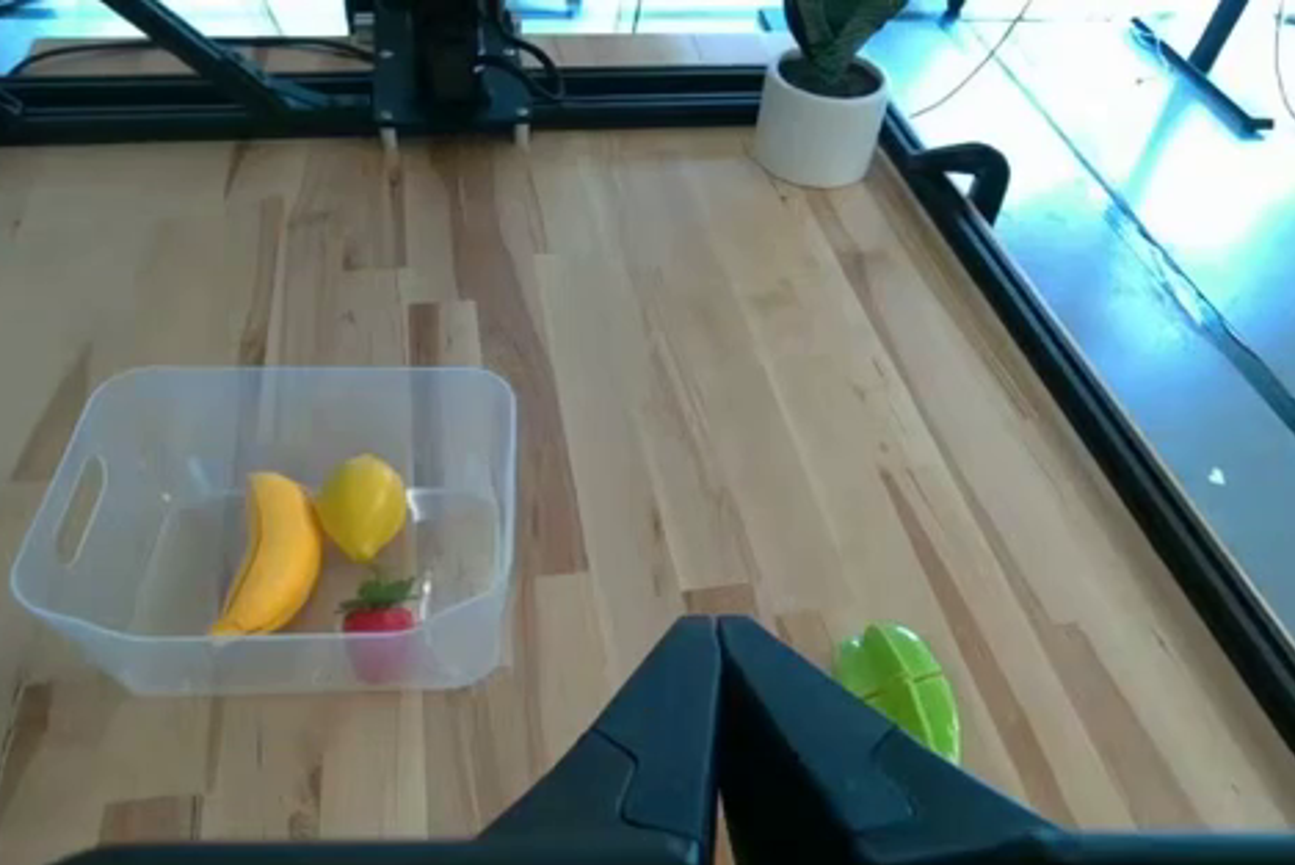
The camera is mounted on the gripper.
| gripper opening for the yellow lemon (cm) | 4.8 |
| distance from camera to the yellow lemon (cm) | 43.9 |
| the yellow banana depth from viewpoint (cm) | 42.3 |
